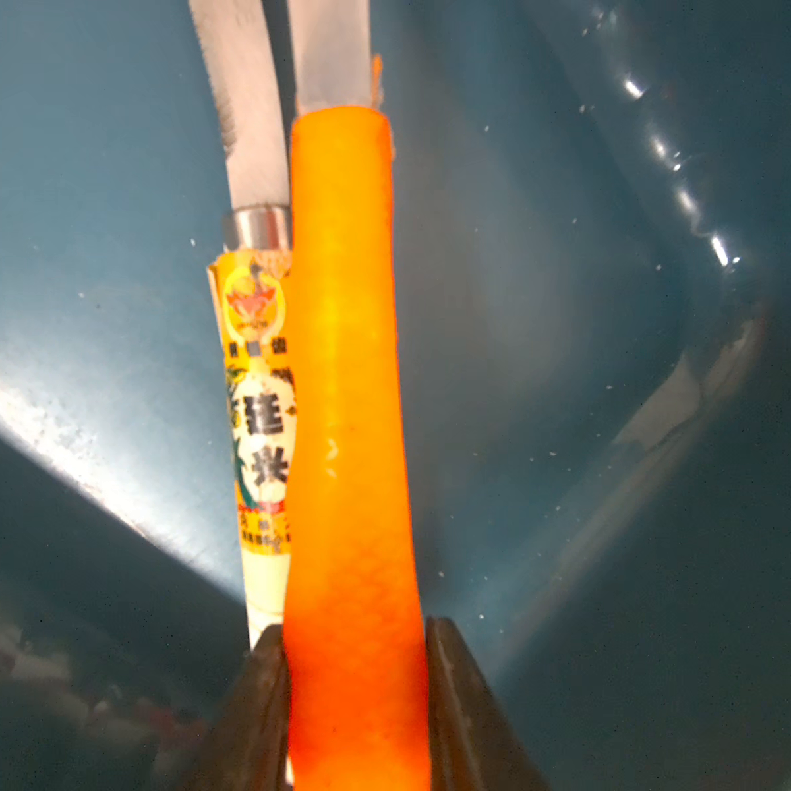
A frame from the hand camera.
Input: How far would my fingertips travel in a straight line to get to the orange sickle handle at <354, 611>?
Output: Around 0.9 in to the orange sickle handle at <354, 611>.
